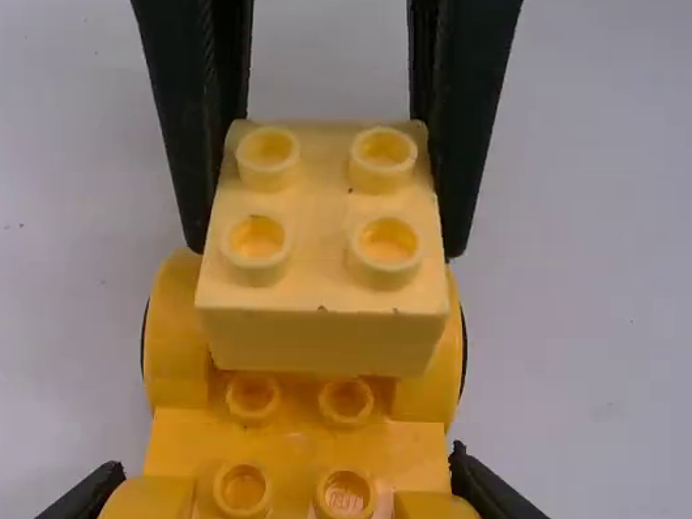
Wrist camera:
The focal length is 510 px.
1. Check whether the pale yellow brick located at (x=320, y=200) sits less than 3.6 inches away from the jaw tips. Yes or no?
Yes
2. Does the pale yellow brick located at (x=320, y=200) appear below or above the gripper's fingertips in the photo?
Above
